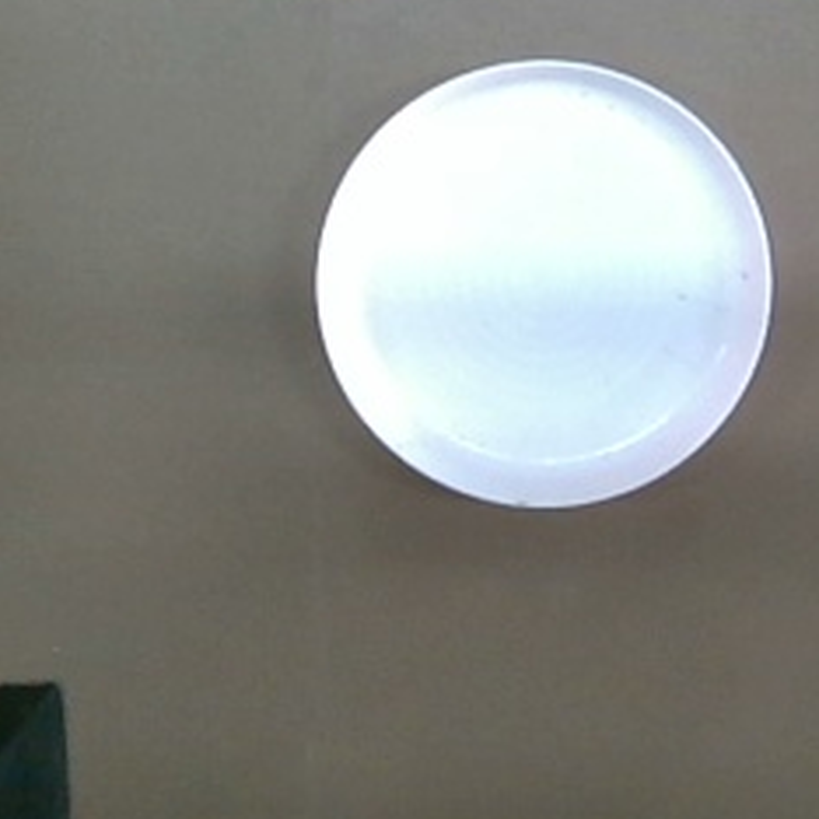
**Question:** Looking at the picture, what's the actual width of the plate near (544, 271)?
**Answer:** 18.6 centimeters

